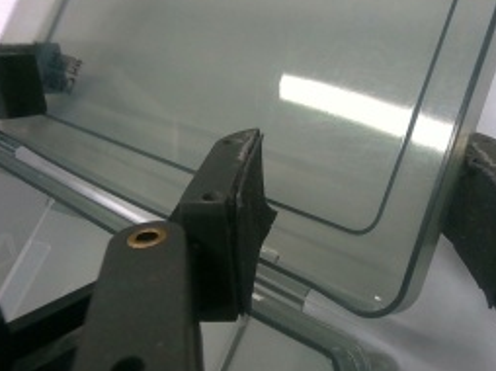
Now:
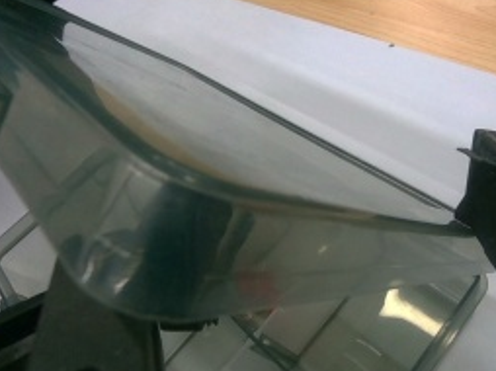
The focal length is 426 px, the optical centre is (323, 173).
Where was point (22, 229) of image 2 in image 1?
out of view
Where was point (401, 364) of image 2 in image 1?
out of view
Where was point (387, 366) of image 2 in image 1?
out of view
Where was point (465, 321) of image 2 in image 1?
out of view
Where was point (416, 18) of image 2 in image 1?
out of view
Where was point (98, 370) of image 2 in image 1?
on the gripper
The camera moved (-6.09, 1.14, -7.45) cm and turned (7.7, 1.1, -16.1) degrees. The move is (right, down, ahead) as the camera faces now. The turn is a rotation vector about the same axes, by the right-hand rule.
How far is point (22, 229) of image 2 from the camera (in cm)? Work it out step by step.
Same point in image 1: out of view, so can't triangulate
Depth by eye ≈ 21.4 cm
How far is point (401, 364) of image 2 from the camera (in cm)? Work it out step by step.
Same point in image 1: out of view, so can't triangulate
Depth by eye ≈ 16.6 cm
